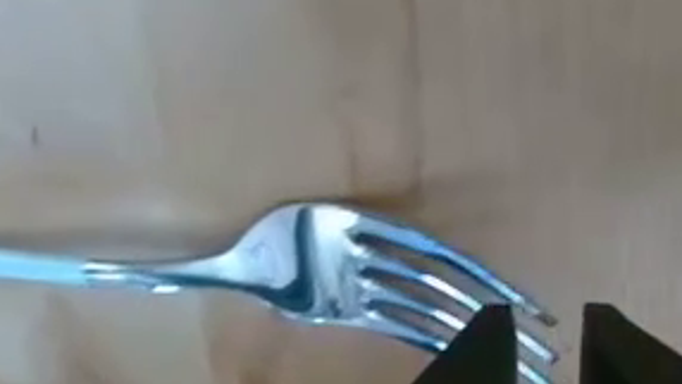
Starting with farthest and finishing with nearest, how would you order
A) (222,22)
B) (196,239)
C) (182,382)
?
(182,382) > (196,239) > (222,22)

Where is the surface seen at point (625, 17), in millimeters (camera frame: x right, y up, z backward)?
(41, 25, -108)

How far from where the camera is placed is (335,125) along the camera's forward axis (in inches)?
5.07

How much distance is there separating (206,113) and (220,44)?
0.50 inches

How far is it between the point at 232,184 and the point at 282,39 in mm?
29

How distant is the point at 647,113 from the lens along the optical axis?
113 mm

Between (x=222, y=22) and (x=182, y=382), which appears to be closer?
(x=222, y=22)

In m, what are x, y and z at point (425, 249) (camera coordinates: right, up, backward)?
(0.014, -0.010, -0.131)

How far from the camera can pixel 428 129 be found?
0.410ft

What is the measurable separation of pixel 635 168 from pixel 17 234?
0.384ft

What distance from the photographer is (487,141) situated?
0.404 feet

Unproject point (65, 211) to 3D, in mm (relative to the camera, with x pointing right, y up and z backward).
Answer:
(-50, -4, -156)

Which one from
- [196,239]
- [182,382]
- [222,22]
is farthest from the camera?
[182,382]

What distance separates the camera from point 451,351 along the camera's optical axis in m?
0.089

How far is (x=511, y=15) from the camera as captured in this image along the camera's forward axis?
0.371 feet

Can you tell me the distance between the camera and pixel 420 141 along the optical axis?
0.414 ft

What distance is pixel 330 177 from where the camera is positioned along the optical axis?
0.134m

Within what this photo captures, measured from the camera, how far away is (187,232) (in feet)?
0.487

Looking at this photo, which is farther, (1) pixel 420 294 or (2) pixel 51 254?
(2) pixel 51 254

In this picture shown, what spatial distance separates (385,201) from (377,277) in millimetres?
14

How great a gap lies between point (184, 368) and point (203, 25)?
7.6cm
